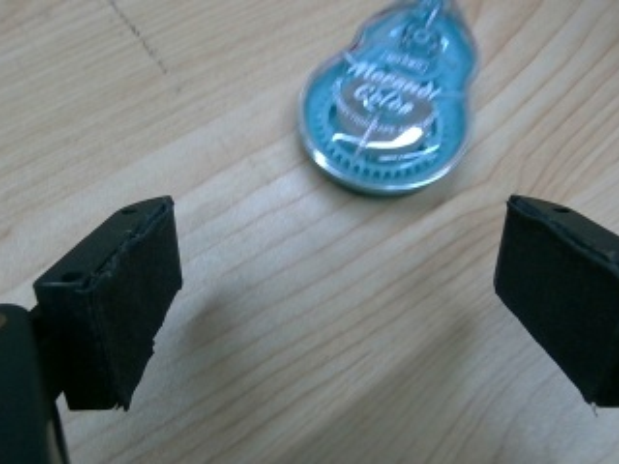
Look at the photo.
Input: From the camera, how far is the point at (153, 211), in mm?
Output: 87 millimeters
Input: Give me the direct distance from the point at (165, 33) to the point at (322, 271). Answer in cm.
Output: 10.5 centimeters
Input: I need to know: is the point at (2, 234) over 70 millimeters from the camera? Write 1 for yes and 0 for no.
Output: 1
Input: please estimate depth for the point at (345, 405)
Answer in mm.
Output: 98 millimeters
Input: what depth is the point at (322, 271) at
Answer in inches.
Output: 4.4 inches
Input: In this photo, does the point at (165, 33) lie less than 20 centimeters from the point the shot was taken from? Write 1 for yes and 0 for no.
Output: 1
